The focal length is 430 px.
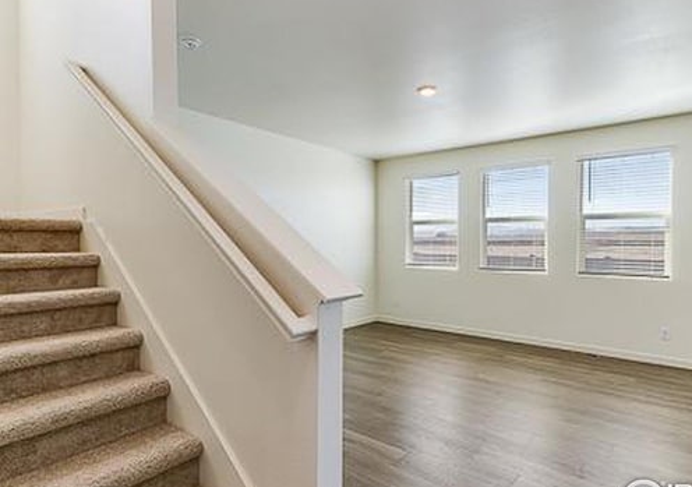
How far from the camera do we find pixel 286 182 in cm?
510

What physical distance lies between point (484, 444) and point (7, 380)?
93.9 inches

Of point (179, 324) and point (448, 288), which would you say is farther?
point (448, 288)

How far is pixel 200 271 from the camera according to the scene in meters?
1.53

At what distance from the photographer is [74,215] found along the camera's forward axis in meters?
2.20

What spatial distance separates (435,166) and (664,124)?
253 cm

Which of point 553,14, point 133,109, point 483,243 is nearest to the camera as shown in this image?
point 133,109

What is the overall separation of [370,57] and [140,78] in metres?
1.57

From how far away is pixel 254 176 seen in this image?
4.72 metres

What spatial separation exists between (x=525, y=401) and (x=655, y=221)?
8.06 feet

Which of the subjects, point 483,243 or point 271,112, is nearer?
point 271,112

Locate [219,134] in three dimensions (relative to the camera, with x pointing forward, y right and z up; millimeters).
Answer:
(4368, -1268, 1089)

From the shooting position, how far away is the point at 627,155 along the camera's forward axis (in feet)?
14.7

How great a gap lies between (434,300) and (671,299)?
2607 millimetres

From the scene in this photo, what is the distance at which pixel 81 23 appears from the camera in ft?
7.30

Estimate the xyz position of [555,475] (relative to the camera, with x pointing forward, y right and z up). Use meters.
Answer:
(2.23, 1.10, -1.21)

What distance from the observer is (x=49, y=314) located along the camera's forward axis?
167cm

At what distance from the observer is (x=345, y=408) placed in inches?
124

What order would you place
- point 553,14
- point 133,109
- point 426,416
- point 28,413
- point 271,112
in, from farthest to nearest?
point 271,112 → point 426,416 → point 553,14 → point 133,109 → point 28,413

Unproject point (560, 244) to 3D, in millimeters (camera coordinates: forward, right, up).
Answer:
(4864, 2407, -20)

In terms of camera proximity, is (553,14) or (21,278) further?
(553,14)

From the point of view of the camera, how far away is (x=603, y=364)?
166 inches

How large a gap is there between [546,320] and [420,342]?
4.77 feet
